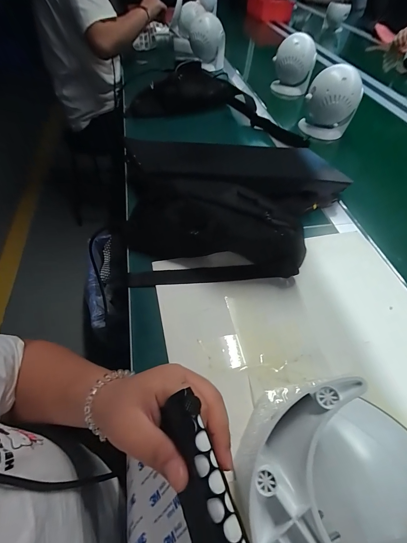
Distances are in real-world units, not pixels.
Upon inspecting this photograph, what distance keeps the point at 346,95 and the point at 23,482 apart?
0.804 metres

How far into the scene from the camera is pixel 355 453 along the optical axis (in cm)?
14.0

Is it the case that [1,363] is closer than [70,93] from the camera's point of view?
Yes

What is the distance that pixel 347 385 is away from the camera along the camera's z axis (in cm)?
13.7

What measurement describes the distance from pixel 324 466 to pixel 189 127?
77.7 cm

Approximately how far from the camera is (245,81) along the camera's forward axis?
1860mm

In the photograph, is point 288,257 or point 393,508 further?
point 288,257

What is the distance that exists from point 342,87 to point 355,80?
0.041 m

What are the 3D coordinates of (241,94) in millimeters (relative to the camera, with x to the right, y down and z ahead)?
(105, -475, 701)

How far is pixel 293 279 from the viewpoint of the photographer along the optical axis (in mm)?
359

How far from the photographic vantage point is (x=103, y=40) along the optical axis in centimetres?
93.6

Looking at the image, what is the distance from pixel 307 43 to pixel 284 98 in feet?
0.492

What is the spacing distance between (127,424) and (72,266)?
122.4 cm

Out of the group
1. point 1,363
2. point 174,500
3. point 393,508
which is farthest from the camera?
point 1,363

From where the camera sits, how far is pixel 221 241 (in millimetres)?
351

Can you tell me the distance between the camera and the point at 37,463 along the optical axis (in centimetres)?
20.8

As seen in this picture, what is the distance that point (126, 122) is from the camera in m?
0.691

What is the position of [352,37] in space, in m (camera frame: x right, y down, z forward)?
(0.829, -1.294, 1.432)

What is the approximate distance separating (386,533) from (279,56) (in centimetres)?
100.7

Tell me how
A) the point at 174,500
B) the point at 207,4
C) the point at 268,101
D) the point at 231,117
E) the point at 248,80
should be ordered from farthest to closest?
1. the point at 248,80
2. the point at 207,4
3. the point at 268,101
4. the point at 231,117
5. the point at 174,500

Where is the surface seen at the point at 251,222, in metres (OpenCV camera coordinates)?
(0.064, -0.064, 0.333)

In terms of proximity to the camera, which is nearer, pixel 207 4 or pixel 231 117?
pixel 231 117

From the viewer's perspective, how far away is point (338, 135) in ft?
2.165
